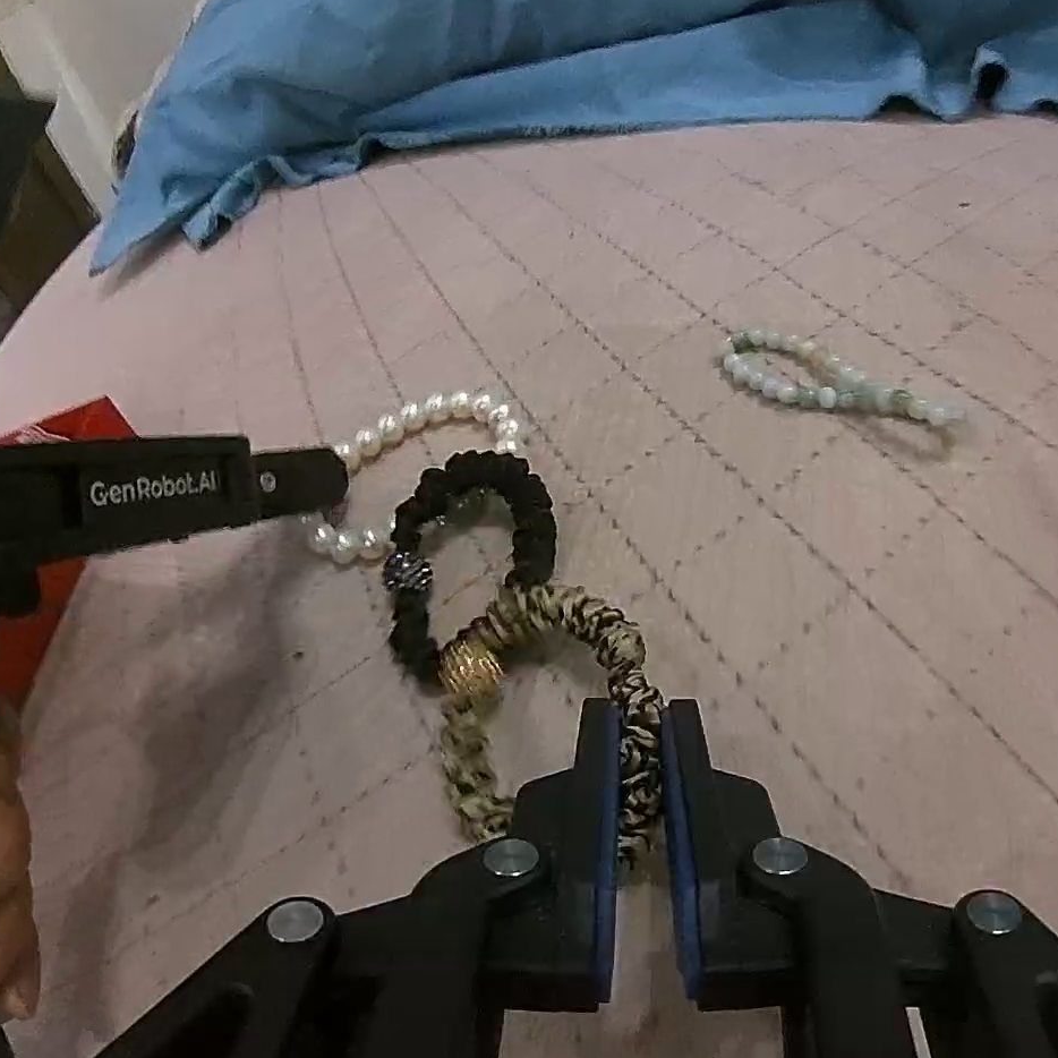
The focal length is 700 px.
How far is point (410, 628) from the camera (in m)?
0.165
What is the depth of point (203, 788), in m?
0.155
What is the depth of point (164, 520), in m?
0.099
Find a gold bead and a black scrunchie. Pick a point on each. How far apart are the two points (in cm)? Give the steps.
Gold bead: at (467, 663), depth ≈ 15.2 cm
Black scrunchie: at (498, 474), depth ≈ 17.9 cm
Difference across the image ≈ 4.5 cm
Depth difference = 17.9 − 15.2 = 2.7 cm
Distance = √(difference across the image² + depth difference²) = √(4.5² + 2.7²) = 5.2 cm
